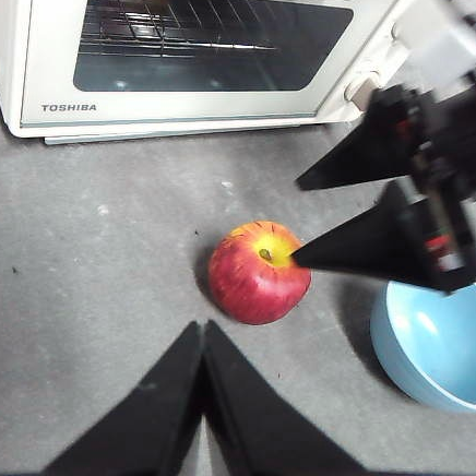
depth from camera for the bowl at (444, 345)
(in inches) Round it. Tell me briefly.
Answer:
Relative to the camera, the bowl at (444, 345) sits at a depth of 17 in.
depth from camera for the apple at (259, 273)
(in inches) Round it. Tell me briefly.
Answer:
Relative to the camera, the apple at (259, 273) sits at a depth of 13 in.
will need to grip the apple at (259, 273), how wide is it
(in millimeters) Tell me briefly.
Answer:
The estimated width of the apple at (259, 273) is 76 mm.
